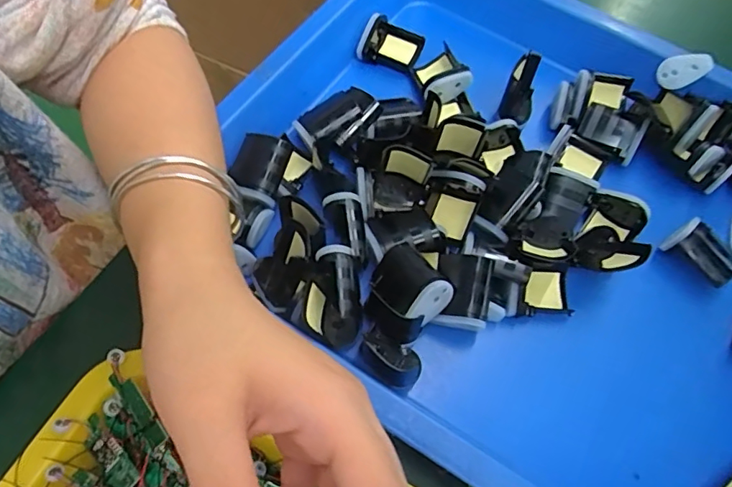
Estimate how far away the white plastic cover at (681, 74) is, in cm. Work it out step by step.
Edge pixels: (655, 79), (713, 59)
Actual span: about 4.3 cm
Span in pixels = sqrt((713 - 655)^2 + (79 - 59)^2) = 61 px
Focal length: about 510 px
Distance from the camera = focal length * actual span / span in pixels = 510 * 4.3 / 61 = 36.0 cm
